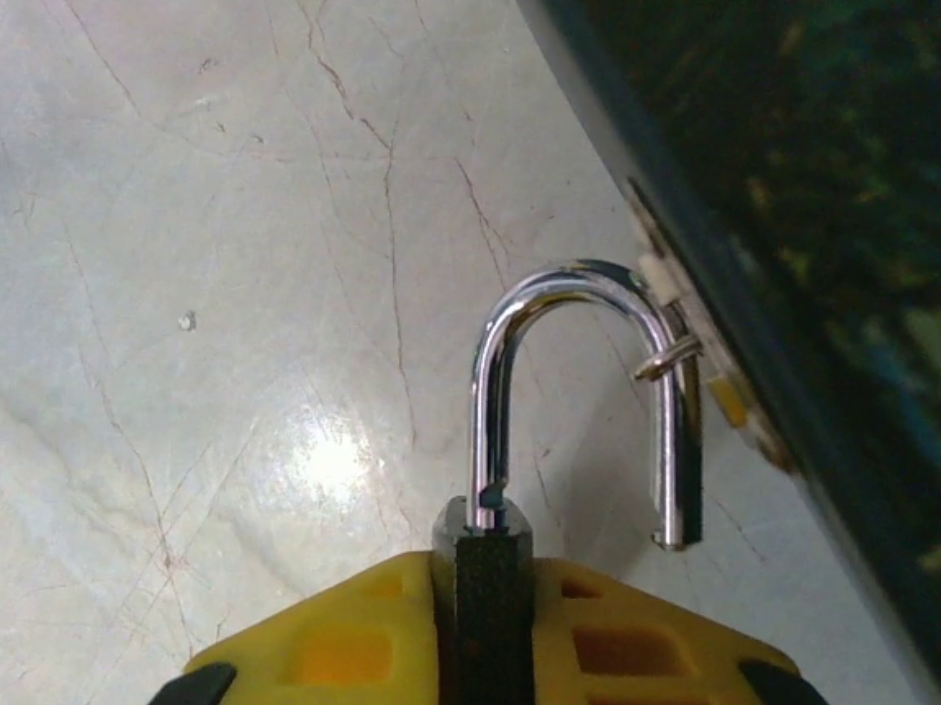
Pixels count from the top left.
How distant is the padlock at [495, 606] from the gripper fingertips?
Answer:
Approximately 22 millimetres.
